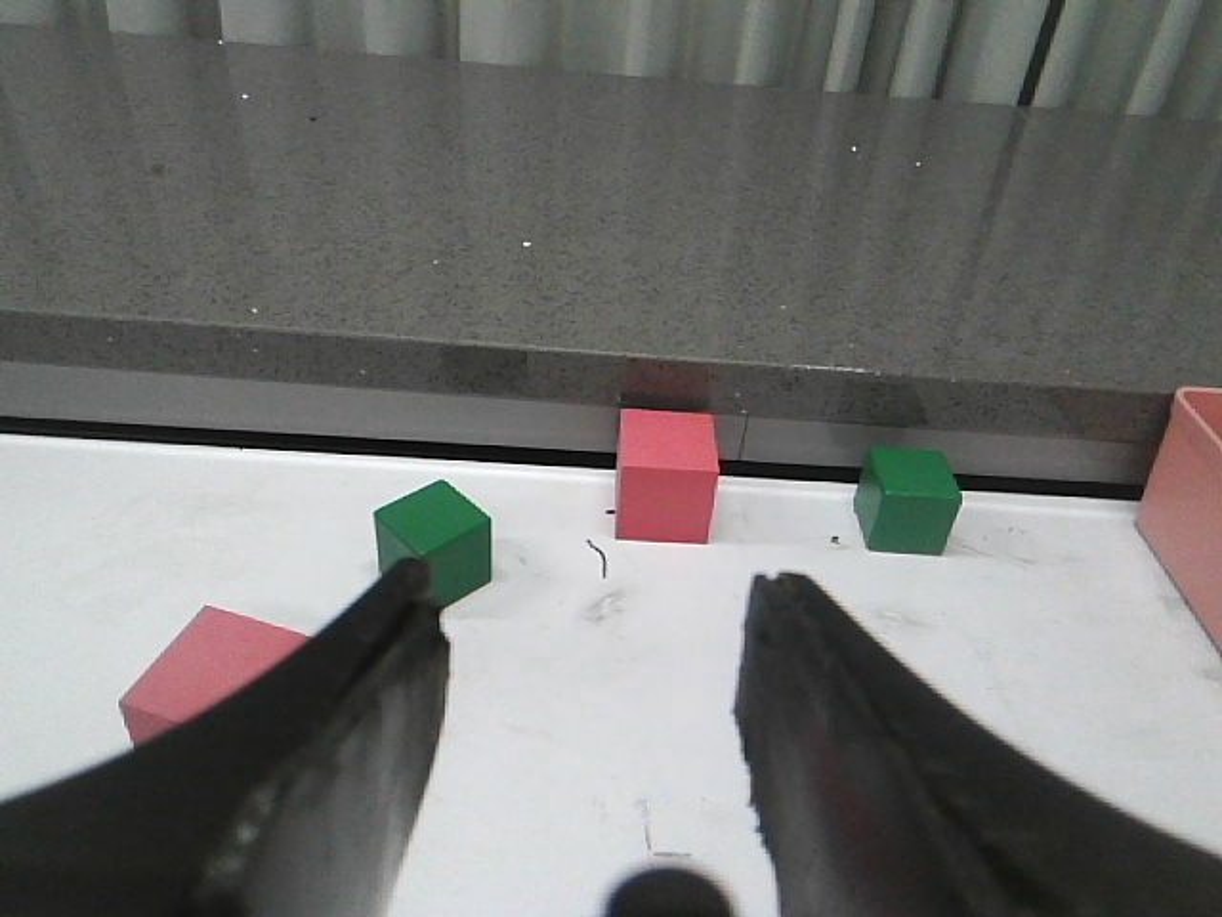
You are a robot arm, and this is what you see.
[INFO] gripper opening for the pinkish-red cube located at (x=669, y=467): 6cm.
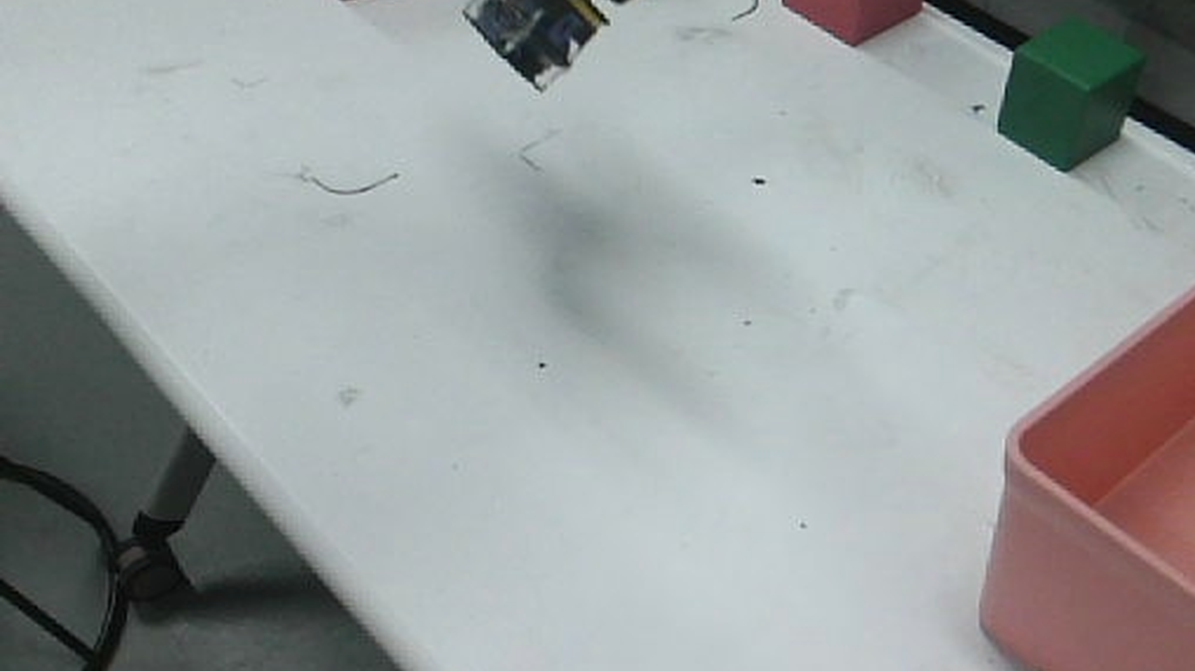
[INFO] gripper opening for the green cube: 7cm.
